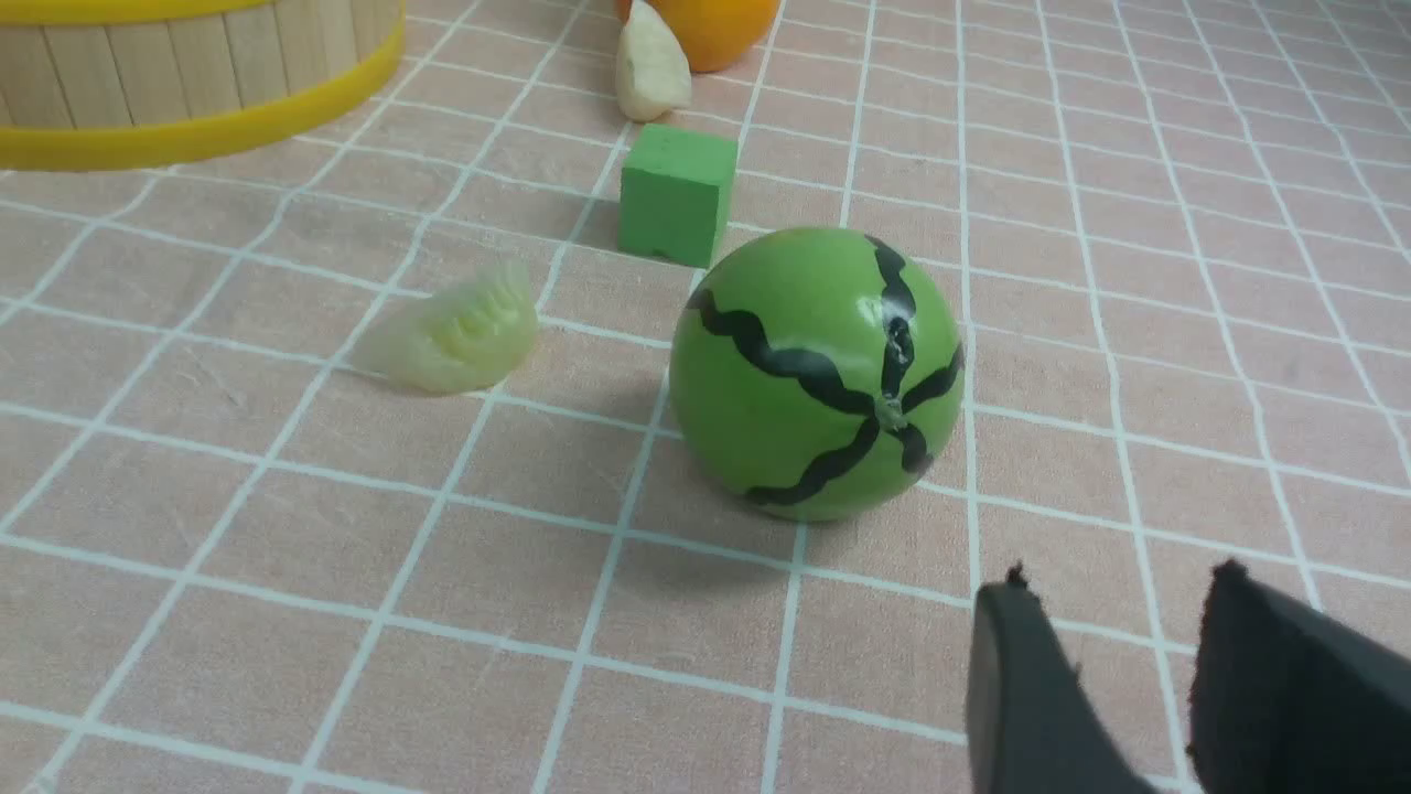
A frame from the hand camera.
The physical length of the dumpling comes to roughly 0.052 m.
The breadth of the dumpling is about 0.031 m.
